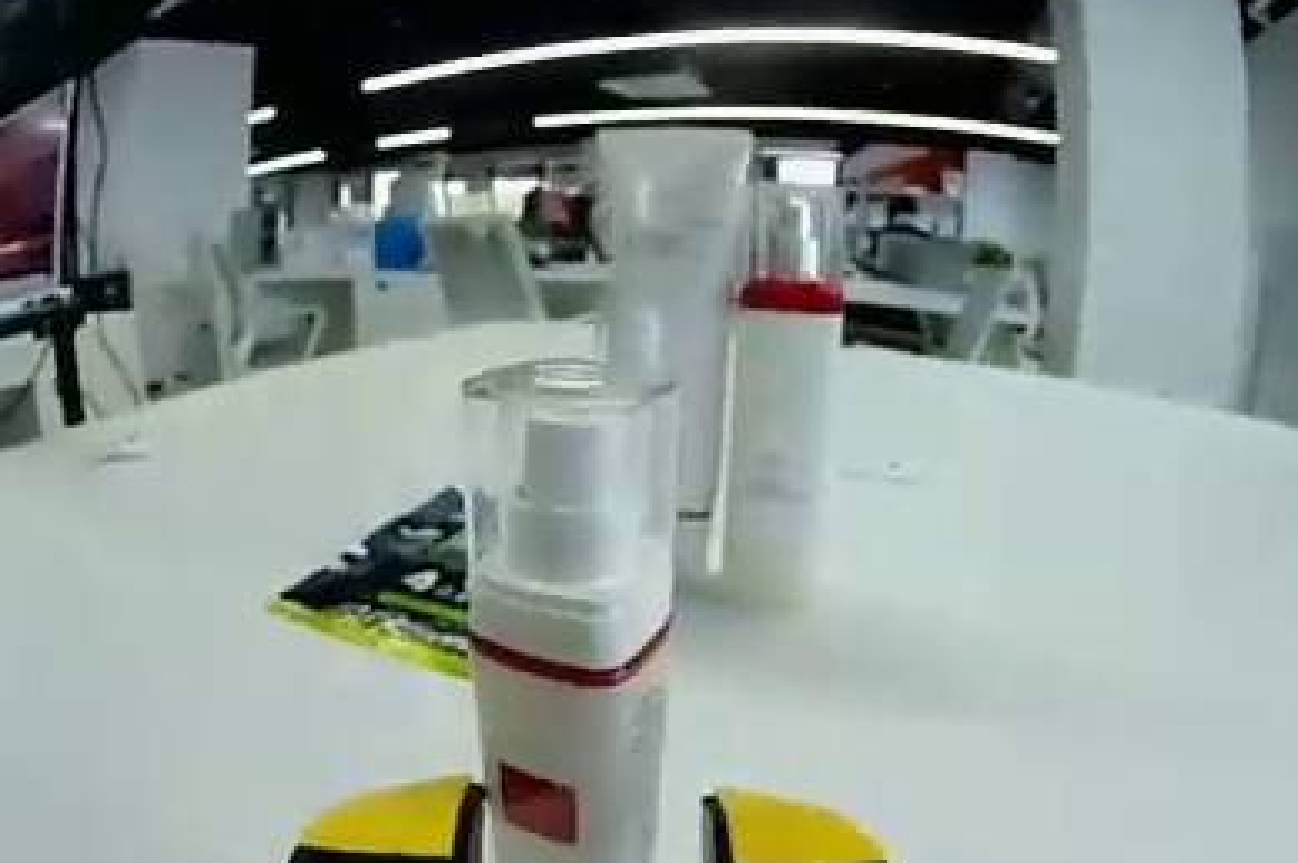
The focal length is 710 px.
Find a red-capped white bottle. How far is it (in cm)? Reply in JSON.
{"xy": [791, 289], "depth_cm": 23.8}
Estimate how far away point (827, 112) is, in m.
4.509
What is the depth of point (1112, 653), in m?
0.223
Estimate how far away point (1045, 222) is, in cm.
422.9
